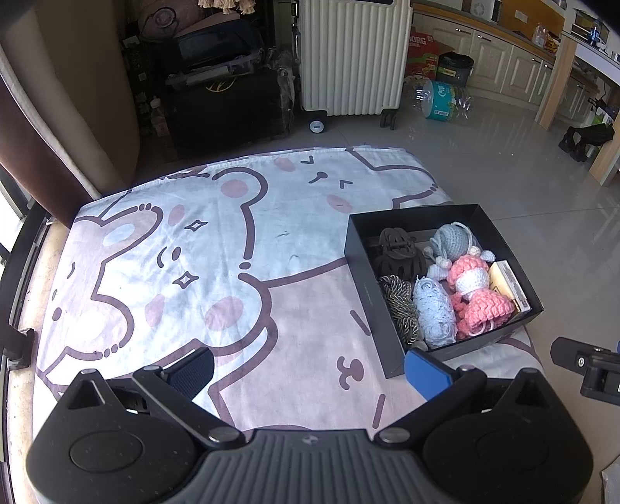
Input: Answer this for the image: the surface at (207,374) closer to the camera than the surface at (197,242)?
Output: Yes
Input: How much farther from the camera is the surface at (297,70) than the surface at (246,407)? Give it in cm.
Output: 48.7 centimeters
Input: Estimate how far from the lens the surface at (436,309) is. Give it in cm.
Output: 29.1 centimeters
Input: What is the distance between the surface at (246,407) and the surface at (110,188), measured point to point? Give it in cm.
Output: 54.2 centimeters
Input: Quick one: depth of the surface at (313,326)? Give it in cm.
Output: 32.8 centimeters
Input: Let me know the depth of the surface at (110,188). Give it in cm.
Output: 49.5 centimeters
